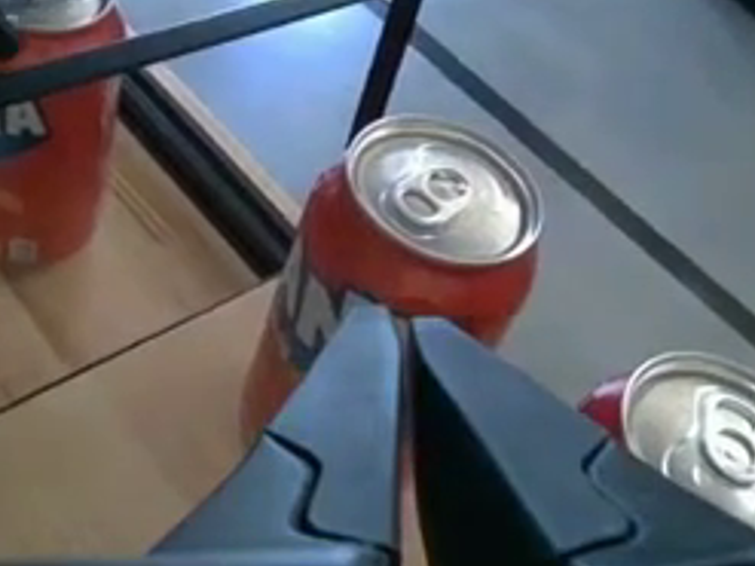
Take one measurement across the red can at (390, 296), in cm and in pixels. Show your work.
True size ≈ 6.0 cm
Edge pixels: (288, 263), (503, 334)
Size in pixels = √((503 − 288)² + (334 − 263)²) = 226 px
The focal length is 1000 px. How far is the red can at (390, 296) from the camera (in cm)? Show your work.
Depth = focal length × true size ÷ size in pixels = 1000 × 6.0 ÷ 226 = 26.5 cm
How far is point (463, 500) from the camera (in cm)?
7.9
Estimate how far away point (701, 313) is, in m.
1.842
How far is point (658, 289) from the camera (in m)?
1.854
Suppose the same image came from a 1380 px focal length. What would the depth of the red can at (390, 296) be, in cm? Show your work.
Depth = focal length × true size ÷ size in pixels = 1380 × 6.0 ÷ 226 = 36.6 cm
